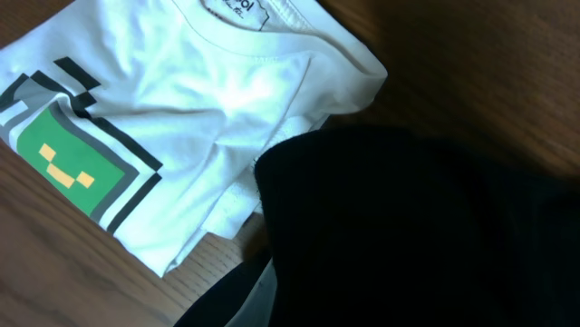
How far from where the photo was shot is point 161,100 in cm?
18.8

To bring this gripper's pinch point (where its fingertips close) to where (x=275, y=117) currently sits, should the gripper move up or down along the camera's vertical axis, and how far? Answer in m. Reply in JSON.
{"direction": "up", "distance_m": 0.064}

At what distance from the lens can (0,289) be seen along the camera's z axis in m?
0.227

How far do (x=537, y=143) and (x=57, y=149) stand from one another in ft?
1.033

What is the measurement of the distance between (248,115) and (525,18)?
0.210 m

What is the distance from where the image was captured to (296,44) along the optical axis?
0.177 meters

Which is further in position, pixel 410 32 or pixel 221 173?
pixel 410 32

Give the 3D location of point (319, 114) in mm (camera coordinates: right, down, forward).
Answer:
(19, -34, 206)

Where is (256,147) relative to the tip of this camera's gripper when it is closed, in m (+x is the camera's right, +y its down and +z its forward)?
(-0.024, -0.045, 0.104)

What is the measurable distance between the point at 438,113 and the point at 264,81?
0.413ft

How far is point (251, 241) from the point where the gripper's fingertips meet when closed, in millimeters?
125

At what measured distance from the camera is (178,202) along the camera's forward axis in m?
0.182

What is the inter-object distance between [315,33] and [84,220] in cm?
21.8

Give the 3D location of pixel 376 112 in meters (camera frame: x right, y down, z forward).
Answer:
(0.061, -0.037, 0.213)

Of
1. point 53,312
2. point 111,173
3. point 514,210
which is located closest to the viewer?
point 111,173

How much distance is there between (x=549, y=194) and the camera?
0.659 ft

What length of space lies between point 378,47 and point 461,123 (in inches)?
3.20

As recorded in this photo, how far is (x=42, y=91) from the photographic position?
6.69 inches

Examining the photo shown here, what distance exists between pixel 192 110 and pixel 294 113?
0.221 ft

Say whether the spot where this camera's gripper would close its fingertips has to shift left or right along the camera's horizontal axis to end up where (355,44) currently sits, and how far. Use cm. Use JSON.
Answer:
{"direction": "right", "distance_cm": 4.0}

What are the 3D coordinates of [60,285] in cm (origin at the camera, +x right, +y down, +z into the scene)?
(-17.9, 9.4, 22.4)

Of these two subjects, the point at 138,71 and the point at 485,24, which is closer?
the point at 138,71

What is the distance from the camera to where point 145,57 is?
188 millimetres

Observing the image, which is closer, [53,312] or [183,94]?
[183,94]

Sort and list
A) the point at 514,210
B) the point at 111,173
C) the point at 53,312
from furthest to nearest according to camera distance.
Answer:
the point at 53,312 → the point at 514,210 → the point at 111,173

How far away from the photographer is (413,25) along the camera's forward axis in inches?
8.46

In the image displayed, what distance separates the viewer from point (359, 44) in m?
0.183
